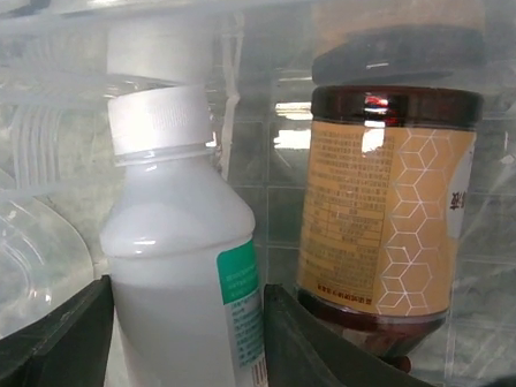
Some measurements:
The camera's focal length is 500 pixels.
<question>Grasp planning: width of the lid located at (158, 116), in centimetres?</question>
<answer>1.5 cm</answer>
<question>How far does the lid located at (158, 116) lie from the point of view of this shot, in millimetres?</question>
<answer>Looks like 128 mm.</answer>
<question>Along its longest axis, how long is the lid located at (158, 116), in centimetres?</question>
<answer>Maybe 2.6 cm.</answer>
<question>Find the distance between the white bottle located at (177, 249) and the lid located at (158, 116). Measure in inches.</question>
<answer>I'd say 1.4 in.</answer>
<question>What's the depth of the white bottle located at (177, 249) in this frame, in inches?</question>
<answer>5.0 in, roughly.</answer>
